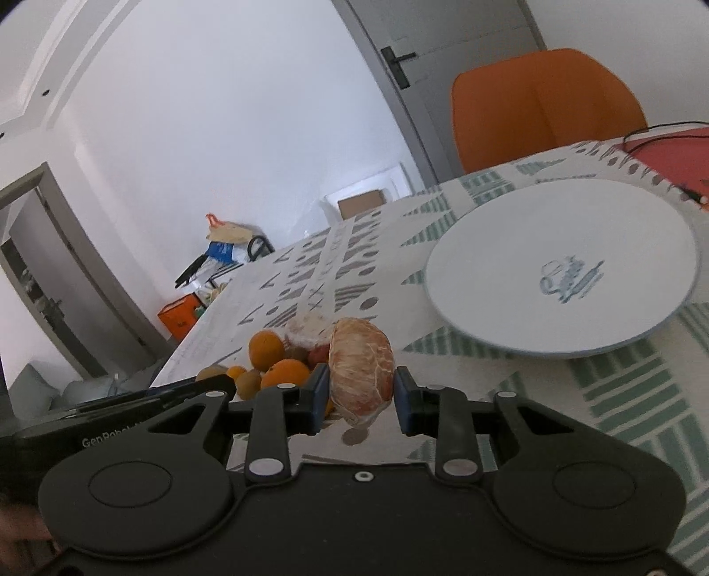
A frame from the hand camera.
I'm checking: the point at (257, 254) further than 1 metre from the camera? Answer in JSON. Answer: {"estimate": true}
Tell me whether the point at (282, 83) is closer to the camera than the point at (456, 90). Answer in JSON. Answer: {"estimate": false}
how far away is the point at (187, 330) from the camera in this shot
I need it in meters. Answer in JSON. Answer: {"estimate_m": 2.33}
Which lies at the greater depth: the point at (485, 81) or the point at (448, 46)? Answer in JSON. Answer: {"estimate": "point at (448, 46)"}
